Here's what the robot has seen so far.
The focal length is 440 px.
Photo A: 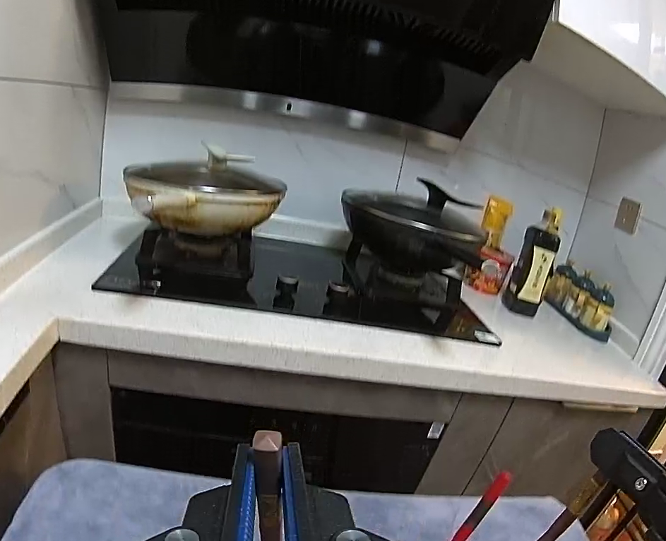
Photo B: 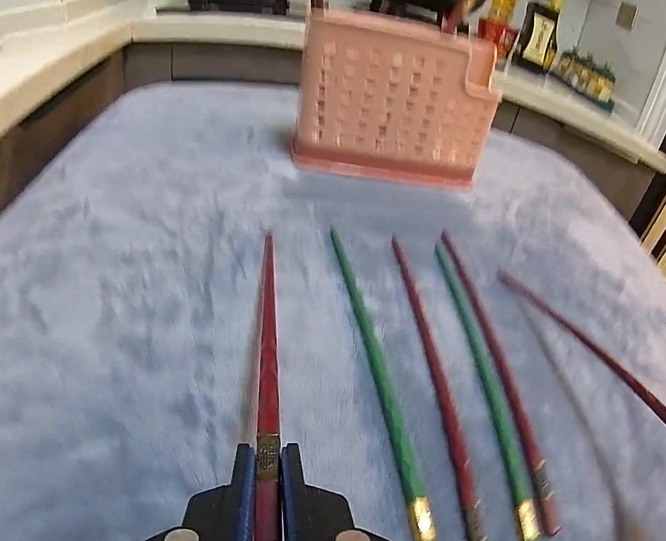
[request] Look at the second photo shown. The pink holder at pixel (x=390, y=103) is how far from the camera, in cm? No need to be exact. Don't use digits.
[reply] Thirty-seven centimetres
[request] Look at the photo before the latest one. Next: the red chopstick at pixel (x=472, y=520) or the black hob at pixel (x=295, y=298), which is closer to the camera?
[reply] The red chopstick
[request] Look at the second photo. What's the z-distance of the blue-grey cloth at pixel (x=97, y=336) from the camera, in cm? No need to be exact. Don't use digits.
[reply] Twenty-one centimetres
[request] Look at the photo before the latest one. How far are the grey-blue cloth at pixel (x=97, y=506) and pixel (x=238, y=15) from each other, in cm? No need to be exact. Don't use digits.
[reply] Ninety-three centimetres
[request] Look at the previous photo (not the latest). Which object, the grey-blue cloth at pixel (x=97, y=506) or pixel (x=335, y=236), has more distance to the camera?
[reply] Pixel (x=335, y=236)
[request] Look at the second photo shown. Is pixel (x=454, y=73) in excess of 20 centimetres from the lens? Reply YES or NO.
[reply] YES
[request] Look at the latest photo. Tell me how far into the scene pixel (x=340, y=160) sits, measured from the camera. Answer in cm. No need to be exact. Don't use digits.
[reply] Forty centimetres
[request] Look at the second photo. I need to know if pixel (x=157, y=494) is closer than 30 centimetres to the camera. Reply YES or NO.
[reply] YES
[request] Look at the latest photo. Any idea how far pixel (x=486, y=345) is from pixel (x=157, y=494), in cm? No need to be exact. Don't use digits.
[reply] Twenty-one centimetres
